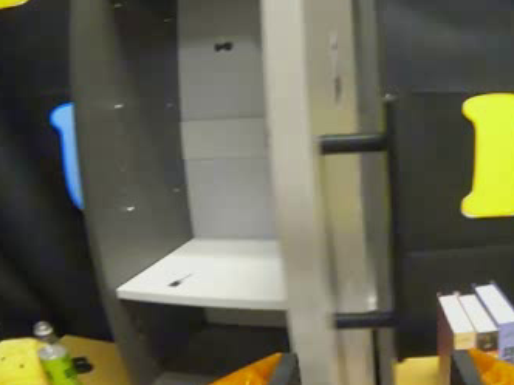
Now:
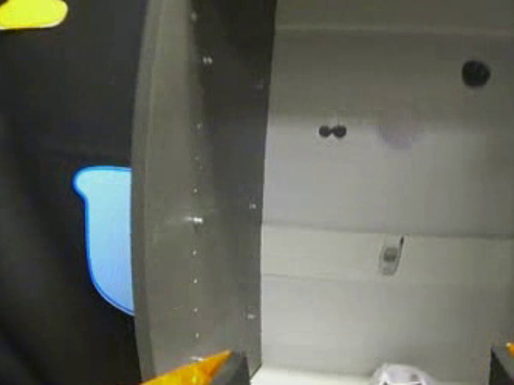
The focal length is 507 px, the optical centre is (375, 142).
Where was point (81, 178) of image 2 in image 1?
[55, 115]
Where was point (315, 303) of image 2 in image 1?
[228, 184]
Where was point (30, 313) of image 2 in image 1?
[27, 231]
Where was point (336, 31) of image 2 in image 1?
out of view
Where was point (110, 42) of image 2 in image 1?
[67, 10]
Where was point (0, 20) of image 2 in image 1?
out of view
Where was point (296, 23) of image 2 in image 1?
out of view
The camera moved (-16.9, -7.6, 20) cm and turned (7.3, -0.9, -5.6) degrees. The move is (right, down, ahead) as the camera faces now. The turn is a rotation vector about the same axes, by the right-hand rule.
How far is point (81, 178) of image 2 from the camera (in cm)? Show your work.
In image 1: (55, 115)
Lens distortion: too large to triangulate
Depth by eye ~ 71.0 cm
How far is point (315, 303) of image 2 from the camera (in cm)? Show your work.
In image 1: (228, 184)
Lens distortion: too large to triangulate
Depth by eye ~ 62.0 cm
